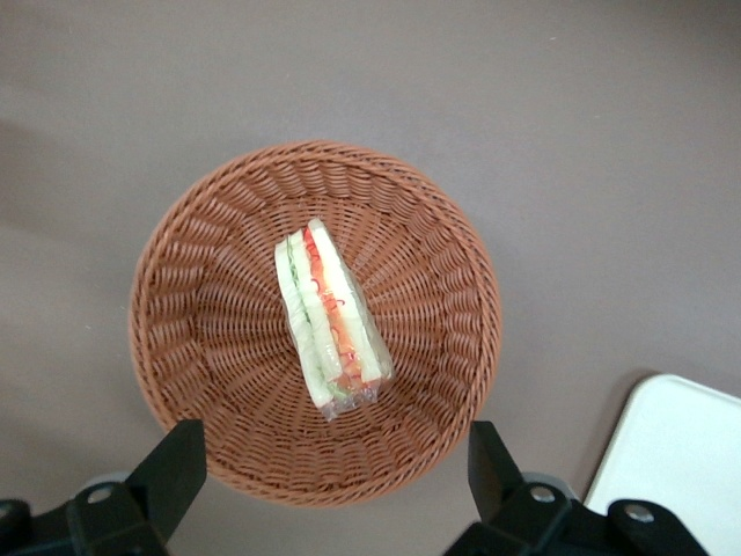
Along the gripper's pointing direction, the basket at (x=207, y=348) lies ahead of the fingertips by 23 cm.
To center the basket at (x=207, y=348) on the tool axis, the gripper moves 13 cm left and 4 cm down.
